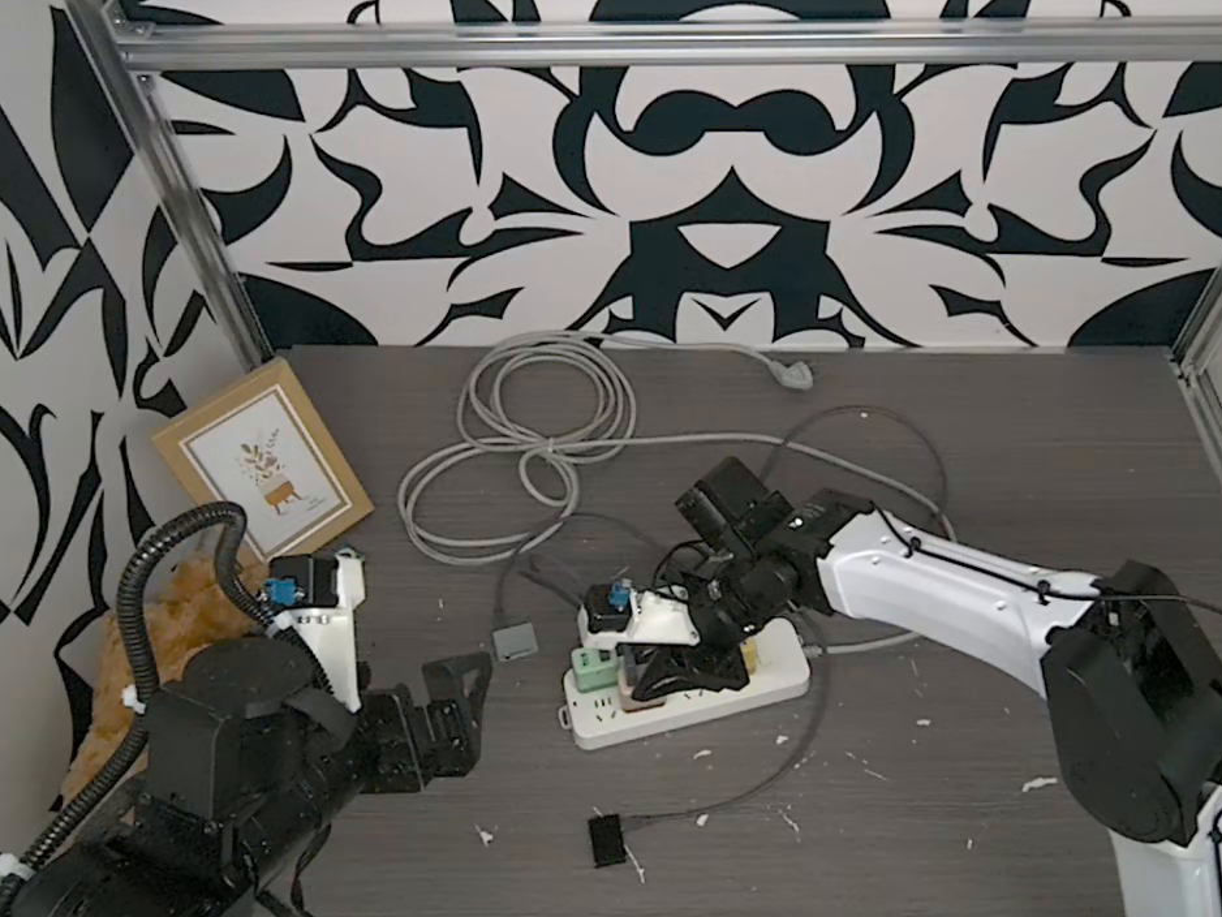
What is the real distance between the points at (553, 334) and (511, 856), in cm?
64.0
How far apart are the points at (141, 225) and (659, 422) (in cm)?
58.9
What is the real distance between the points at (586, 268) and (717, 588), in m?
0.527
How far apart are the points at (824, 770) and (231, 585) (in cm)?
57.4
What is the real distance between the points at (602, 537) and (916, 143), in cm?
53.7
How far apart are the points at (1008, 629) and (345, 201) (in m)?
0.862
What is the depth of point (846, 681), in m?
0.954
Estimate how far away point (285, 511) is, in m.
1.018
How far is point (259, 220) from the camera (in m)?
1.115
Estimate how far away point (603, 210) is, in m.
1.114
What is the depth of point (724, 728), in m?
0.923
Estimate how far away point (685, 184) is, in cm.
108.6
